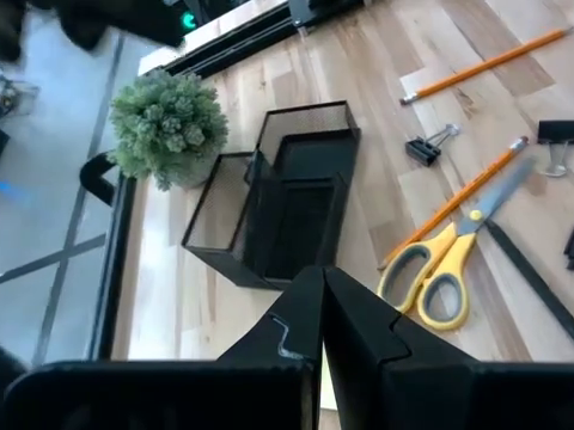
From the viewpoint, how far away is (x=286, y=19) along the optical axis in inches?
25.27

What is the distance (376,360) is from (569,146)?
1.236 ft

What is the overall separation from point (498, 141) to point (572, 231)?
0.111 m

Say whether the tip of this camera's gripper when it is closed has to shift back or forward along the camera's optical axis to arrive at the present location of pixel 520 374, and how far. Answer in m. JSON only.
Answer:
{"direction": "back", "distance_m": 0.075}

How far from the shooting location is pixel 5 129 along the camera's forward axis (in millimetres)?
3496

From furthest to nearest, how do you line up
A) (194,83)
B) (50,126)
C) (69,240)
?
(50,126) > (69,240) > (194,83)

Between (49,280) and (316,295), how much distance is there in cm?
237.9

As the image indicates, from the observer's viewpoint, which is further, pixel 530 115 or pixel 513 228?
pixel 530 115

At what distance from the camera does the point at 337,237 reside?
39.2 centimetres

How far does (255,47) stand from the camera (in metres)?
0.643

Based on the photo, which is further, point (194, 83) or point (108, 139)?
point (108, 139)

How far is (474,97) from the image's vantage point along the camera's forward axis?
0.411m

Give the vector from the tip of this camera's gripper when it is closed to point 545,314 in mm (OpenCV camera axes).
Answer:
(181, 54, 173)

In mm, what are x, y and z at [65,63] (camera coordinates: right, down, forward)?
(-2116, -1444, 3711)

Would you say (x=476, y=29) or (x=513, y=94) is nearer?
(x=513, y=94)

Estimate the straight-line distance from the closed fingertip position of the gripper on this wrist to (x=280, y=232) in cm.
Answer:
28.7

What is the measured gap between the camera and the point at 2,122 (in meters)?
3.629

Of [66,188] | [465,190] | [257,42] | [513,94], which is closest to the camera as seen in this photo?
[465,190]

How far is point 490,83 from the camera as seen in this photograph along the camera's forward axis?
0.411 metres

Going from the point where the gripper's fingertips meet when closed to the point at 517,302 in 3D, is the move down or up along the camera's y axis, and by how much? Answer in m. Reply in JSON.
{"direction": "down", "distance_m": 0.048}

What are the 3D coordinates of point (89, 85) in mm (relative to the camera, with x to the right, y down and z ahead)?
(-1639, -1075, 3222)

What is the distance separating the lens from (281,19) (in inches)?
25.83

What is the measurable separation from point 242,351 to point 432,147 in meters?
0.375

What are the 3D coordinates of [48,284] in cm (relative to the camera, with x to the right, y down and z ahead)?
(-125.9, 37.0, 204.6)

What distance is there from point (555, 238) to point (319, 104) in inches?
11.09

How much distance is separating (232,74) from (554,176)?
48.8cm

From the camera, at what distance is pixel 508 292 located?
300mm
